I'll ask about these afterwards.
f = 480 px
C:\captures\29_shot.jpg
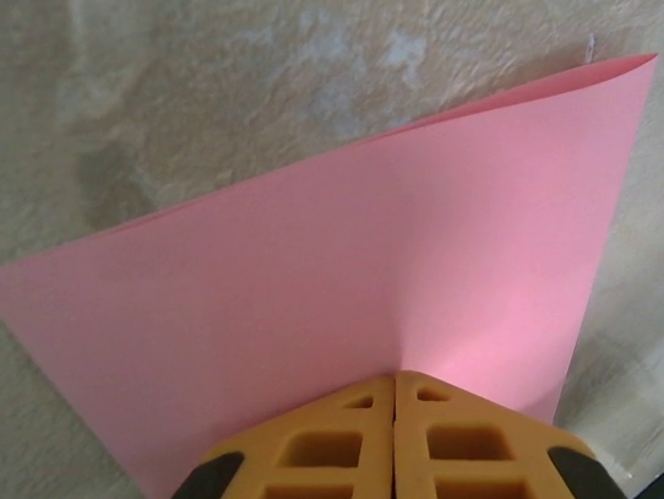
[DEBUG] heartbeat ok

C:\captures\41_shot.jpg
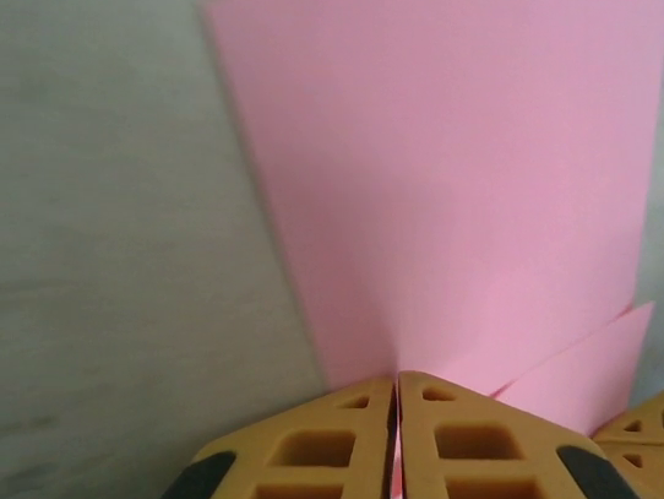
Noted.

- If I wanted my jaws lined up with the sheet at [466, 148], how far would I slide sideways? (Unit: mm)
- Right: 13 millimeters.
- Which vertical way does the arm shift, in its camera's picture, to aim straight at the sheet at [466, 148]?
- Up.
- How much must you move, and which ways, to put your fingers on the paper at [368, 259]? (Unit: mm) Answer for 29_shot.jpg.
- Left: 4 millimeters, up: 36 millimeters, back: 8 millimeters.
